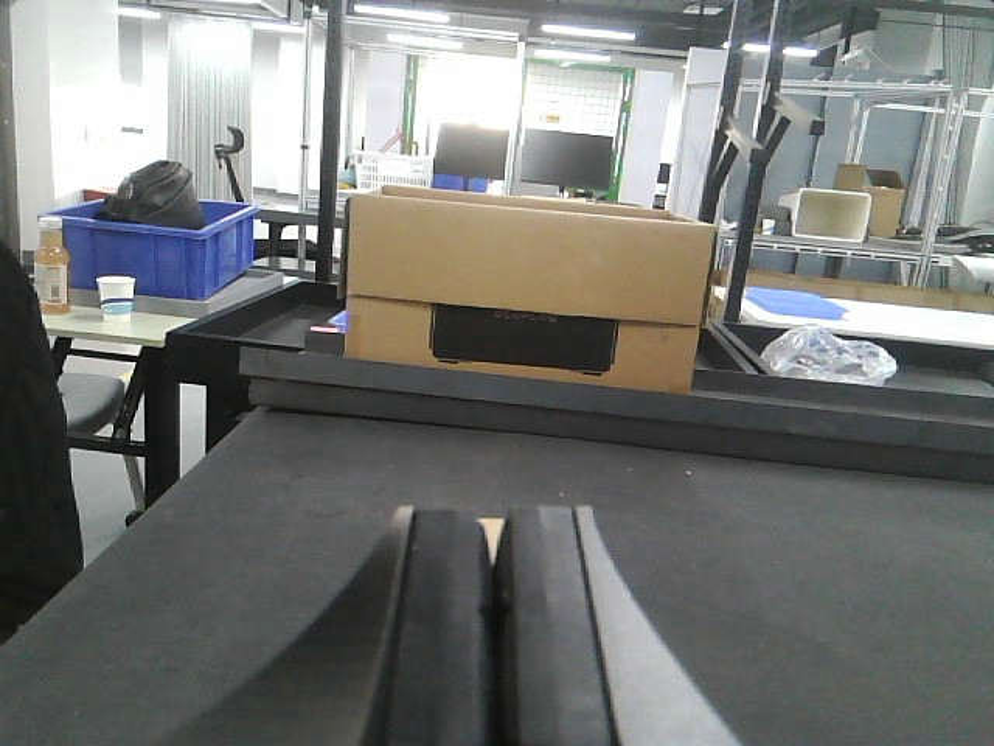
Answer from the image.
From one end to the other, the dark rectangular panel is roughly twenty-four centimetres.
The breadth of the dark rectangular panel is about seven centimetres.
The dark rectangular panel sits one hundred two centimetres from the camera.
